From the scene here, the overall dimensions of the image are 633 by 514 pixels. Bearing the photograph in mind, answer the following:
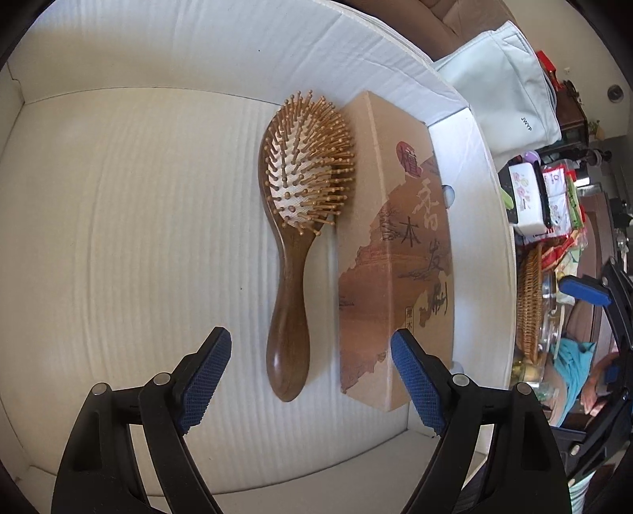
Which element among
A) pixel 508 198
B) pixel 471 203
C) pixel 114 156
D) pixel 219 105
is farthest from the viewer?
pixel 508 198

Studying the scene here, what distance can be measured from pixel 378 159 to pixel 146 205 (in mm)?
145

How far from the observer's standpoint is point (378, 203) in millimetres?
143

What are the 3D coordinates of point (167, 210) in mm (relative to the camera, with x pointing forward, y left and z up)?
(121, 83, 30)

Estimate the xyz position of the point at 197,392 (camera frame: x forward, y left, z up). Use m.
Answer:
(0.069, 0.039, -0.045)

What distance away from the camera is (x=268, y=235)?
15.1cm

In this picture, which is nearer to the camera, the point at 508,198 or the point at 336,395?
the point at 336,395

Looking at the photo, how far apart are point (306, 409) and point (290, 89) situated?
0.750 ft

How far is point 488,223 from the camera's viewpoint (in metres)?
0.15

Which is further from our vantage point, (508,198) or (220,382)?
(508,198)

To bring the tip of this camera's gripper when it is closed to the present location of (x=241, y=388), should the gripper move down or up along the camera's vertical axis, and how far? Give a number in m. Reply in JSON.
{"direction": "down", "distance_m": 0.044}

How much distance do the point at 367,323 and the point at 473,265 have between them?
100 millimetres

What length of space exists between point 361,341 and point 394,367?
29 mm

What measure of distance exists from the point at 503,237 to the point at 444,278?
0.06m

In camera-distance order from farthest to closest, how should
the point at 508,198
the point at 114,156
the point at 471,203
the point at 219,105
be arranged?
the point at 508,198 > the point at 471,203 > the point at 219,105 > the point at 114,156

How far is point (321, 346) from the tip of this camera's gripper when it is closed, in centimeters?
4.0

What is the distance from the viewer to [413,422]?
195mm

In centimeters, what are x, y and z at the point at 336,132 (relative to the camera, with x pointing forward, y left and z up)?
(15.3, -1.7, 9.1)

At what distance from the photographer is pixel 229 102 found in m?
0.14

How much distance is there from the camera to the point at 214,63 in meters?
0.10

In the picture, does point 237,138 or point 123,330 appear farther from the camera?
point 237,138

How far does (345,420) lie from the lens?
0.545 ft

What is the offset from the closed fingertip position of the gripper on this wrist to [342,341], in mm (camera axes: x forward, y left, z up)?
(37, -23, -22)

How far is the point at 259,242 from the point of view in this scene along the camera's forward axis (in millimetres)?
148

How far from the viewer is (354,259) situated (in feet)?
0.53

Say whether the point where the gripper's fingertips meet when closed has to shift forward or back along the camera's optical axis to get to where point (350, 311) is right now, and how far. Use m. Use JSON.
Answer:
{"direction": "forward", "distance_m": 0.032}
